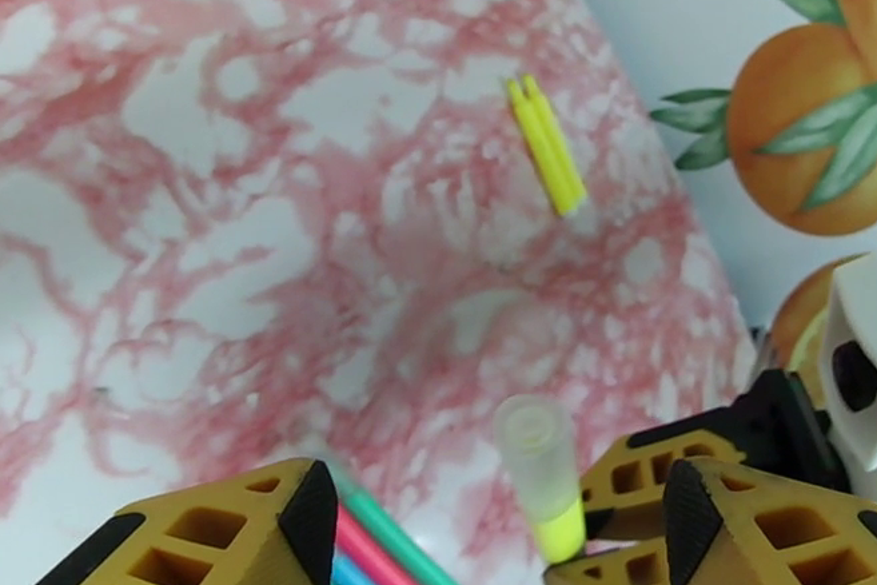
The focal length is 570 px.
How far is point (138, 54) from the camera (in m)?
0.239
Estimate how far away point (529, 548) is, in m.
0.308
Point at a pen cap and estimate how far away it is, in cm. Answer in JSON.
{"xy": [533, 425], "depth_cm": 10.6}
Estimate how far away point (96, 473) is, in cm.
16.3
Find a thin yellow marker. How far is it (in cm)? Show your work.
Pixel: (543, 155)
Edges: (511, 80), (568, 211)
Apparent size = √((568 - 511)² + (211 - 80)²) = 143 px
Real size ≈ 11.6 cm
Depth = focal length × real size / apparent size = 570 × 11.6 / 143 = 46.2 cm
